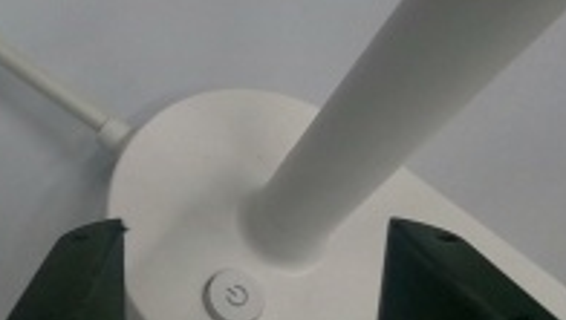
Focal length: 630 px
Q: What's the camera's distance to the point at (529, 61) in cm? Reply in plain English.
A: It's 32 cm away.
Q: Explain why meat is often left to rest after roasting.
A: Resting lets the juices settle so the meat stays moist when it is cut.
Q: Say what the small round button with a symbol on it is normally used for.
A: Switching a device on or off
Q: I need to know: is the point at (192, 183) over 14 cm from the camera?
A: yes
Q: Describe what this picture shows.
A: A round white base with a thick white pole, a power button and a cord sits on a pale grey surface, with two dark gripper jaws in the foreground.
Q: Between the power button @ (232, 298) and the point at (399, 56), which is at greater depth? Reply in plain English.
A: The power button @ (232, 298), I'd say.
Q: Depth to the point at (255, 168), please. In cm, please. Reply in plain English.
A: 19 cm, roughly.
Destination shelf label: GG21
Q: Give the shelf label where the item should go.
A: GG21
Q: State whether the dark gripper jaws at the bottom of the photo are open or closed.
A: Open
